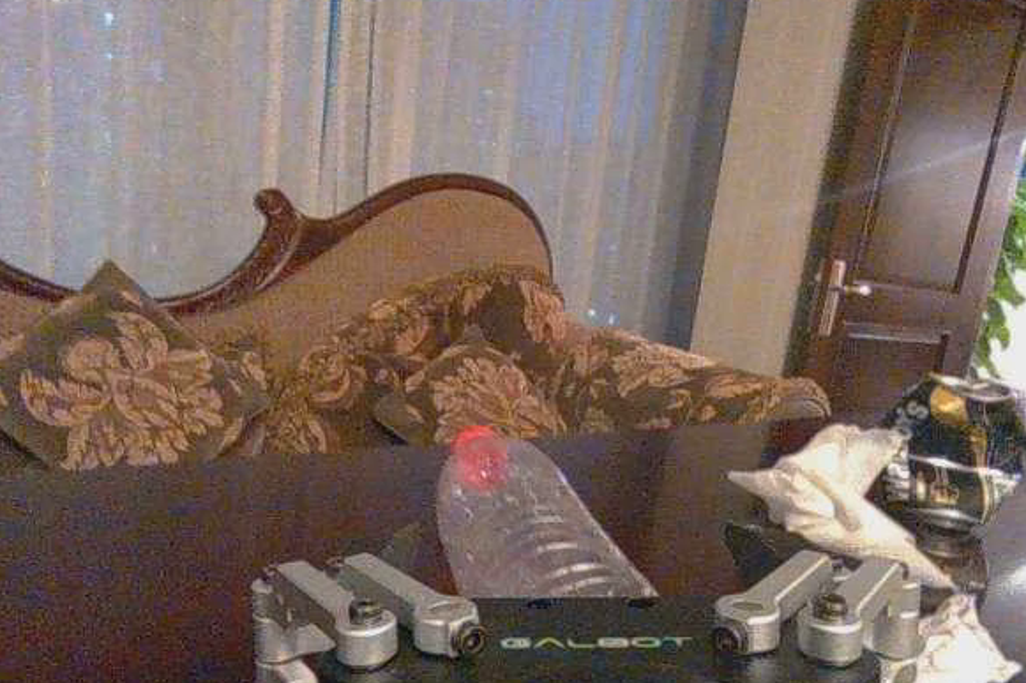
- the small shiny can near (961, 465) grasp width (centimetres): 8.1
